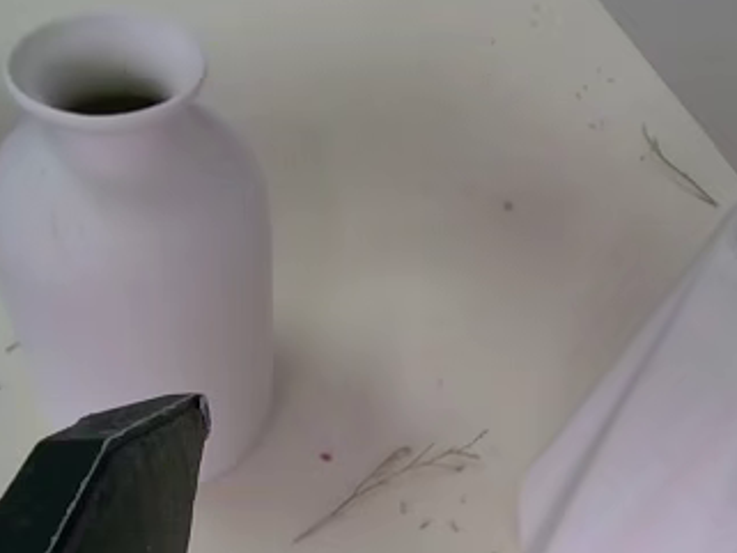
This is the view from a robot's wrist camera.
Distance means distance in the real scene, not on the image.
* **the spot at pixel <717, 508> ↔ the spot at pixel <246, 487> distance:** 15.4 centimetres
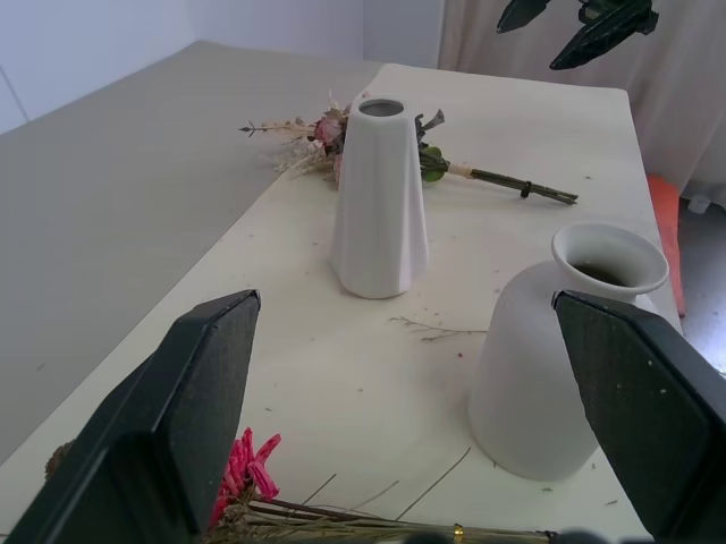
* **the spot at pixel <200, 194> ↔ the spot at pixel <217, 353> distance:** 44.2 centimetres
